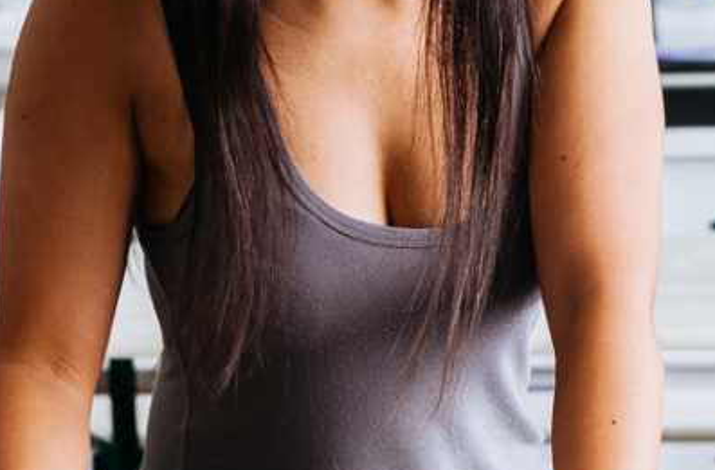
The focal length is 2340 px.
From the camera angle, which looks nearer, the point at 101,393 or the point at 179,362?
the point at 179,362

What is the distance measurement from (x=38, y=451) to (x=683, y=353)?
2.23m

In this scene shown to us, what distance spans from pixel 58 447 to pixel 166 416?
122mm

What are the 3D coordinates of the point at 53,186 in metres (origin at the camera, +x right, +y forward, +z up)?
(-0.20, 1.52, 0.03)

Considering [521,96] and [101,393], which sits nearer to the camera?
[521,96]

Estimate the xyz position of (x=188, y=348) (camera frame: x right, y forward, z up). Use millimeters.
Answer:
(-113, 1569, -76)

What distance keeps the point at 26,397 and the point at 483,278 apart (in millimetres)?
307

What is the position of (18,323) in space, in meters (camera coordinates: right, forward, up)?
(-0.22, 1.53, -0.06)

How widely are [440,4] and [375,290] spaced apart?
0.66 ft

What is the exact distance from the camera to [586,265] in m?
1.52

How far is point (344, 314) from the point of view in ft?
5.06

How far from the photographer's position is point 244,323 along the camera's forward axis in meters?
1.52

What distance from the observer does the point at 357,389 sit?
5.09 ft

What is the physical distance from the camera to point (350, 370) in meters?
1.55

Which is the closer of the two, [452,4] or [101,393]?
[452,4]

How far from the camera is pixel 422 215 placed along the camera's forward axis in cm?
158

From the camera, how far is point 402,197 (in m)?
1.59

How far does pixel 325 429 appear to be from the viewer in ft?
5.10

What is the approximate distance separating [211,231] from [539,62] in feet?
0.82

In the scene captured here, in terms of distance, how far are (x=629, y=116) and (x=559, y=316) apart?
0.47ft

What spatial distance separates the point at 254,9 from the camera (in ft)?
5.01
